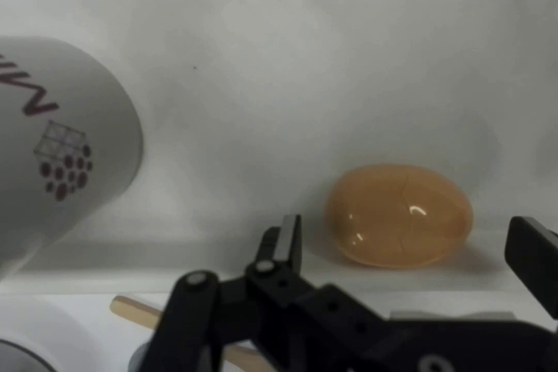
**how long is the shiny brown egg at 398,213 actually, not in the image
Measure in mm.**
61

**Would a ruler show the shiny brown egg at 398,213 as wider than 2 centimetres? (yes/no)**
yes

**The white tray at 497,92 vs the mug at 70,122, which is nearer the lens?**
mug

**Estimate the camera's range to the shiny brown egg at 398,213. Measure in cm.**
15.1

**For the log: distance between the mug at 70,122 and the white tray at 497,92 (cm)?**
17.2

